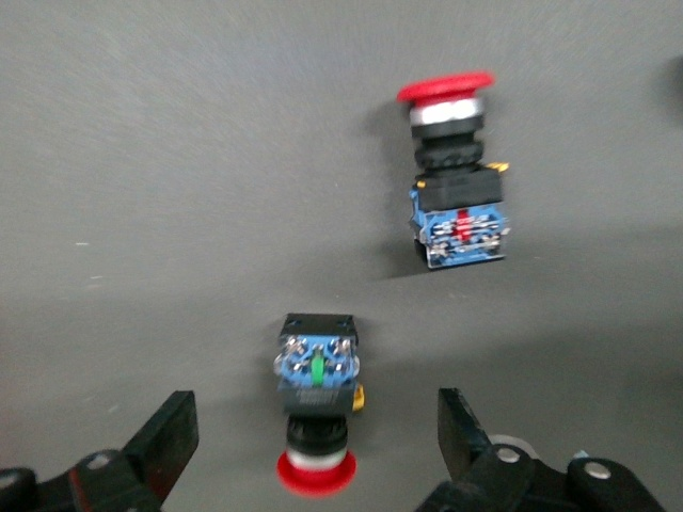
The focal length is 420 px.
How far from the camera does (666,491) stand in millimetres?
232

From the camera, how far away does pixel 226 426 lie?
215mm

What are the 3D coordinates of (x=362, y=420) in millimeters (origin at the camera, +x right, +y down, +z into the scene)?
(9, 84, 217)

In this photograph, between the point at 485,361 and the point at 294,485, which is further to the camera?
the point at 485,361

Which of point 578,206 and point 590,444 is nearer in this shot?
point 578,206

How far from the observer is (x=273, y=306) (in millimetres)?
202

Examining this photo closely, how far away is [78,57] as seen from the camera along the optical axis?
17.4cm

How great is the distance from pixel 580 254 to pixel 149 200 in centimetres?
20.5

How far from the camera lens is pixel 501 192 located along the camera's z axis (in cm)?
16.3

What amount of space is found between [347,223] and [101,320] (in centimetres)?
12.9

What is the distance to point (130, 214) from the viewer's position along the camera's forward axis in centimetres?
18.9

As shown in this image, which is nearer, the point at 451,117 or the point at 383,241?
the point at 451,117

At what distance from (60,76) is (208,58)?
6.4 centimetres

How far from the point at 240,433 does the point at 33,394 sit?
0.106 meters

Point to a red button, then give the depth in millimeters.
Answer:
(317, 400), 183 millimeters

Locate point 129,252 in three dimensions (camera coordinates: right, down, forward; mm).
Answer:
(-101, -4, 193)

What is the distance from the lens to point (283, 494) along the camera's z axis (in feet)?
0.741

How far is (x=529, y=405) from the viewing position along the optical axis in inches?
8.56
